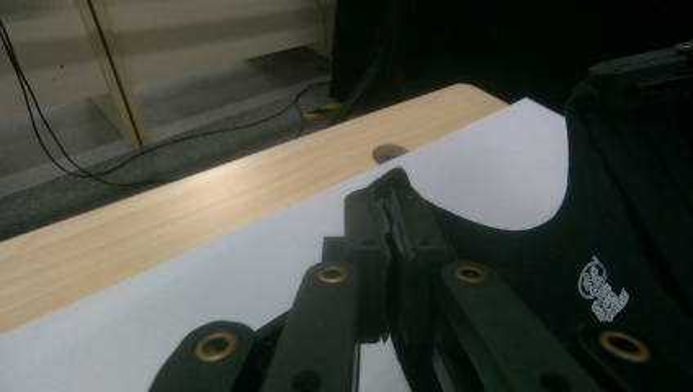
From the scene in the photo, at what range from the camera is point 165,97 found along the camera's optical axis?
163.0 centimetres

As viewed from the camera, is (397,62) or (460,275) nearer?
(460,275)

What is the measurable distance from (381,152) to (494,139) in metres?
0.137

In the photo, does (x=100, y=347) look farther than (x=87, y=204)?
No

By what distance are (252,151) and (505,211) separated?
1232 millimetres

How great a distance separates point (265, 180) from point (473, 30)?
110.6 centimetres

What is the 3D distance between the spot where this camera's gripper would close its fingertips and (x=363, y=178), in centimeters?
23.0

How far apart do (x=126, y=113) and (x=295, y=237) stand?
126.8 centimetres

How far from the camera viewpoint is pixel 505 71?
1147 mm

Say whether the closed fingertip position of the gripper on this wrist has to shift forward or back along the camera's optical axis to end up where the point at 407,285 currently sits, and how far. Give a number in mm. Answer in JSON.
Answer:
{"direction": "back", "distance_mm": 36}

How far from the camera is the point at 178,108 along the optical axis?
1.577m

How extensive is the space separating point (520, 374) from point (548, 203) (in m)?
0.348

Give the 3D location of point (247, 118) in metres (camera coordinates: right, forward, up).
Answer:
(-0.446, 1.585, 0.347)

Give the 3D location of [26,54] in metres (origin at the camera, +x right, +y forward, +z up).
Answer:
(-0.885, 0.974, 0.391)

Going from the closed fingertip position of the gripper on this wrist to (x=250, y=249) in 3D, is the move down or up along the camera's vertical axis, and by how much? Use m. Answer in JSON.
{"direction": "down", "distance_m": 0.033}

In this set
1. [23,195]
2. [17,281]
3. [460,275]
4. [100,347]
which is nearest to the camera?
[460,275]

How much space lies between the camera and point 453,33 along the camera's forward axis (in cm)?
124.1

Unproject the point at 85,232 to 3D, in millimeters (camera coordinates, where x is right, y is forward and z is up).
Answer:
(-214, 287, -30)

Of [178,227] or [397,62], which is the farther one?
[397,62]

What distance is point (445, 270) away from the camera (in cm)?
7.2

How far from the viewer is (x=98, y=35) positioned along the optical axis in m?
1.065

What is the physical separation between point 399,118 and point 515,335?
0.437 meters

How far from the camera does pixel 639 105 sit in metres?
0.186

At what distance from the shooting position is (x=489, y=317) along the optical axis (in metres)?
0.059

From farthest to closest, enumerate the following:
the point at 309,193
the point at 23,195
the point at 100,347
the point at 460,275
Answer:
1. the point at 23,195
2. the point at 309,193
3. the point at 100,347
4. the point at 460,275

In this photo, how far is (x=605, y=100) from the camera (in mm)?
189

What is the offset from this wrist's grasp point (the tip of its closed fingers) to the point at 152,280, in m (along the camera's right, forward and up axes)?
(-0.143, 0.128, -0.050)
